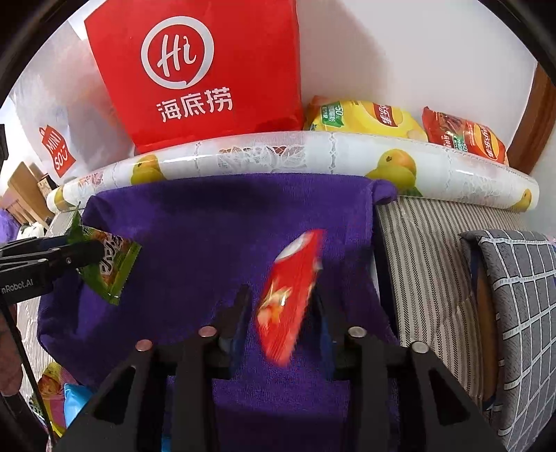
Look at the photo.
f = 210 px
[request] Can you see whether the red Hi bag near (195,70) or the red snack packet near (288,296) is farther from the camera?
[reply] the red Hi bag
[request] Q: distance between the red snack packet near (288,296) and the red Hi bag near (195,70) in m?
[reply] 0.210m
[request] As seen in the photo, which lies farther from the camera: the towel near (195,223) or the spot at pixel (325,272)?
[reply] the towel near (195,223)
[request] Let me know the depth of the spot at pixel (364,135). Use m.
[reply] 0.168m
